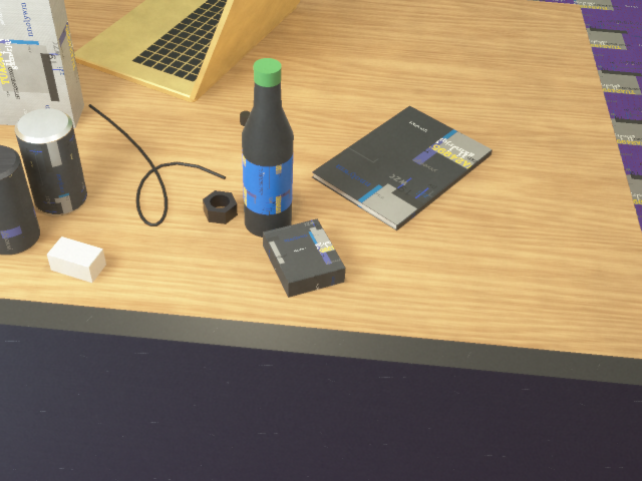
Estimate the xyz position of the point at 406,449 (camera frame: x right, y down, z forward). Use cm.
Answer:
(5.8, 14.2, 55.7)

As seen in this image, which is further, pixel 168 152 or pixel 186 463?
pixel 168 152

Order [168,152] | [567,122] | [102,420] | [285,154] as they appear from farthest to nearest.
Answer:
[567,122], [168,152], [285,154], [102,420]

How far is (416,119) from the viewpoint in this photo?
1195 millimetres

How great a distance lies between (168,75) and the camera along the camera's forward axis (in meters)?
1.243

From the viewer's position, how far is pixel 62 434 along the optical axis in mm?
582

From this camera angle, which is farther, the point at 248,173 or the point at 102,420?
the point at 248,173

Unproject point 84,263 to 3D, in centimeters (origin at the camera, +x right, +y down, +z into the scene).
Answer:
(-27.1, 2.6, 94.3)

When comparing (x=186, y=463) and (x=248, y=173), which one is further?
(x=248, y=173)

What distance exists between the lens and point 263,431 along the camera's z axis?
55.7 cm

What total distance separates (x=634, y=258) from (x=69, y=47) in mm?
789

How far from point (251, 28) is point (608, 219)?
58.5 centimetres

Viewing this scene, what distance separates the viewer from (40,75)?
1100mm

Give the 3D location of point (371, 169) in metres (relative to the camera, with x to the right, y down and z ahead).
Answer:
(0.068, -0.095, 1.111)

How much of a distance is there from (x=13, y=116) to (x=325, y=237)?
493 mm

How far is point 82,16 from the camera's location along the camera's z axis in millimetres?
1376

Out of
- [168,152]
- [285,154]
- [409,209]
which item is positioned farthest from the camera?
[168,152]

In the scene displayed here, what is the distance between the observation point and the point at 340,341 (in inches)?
19.66

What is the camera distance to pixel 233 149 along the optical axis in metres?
1.144

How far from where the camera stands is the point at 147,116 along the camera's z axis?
1189 millimetres

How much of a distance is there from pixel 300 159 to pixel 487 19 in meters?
0.508

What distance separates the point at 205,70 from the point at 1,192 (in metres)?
0.363

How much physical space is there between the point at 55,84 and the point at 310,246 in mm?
427
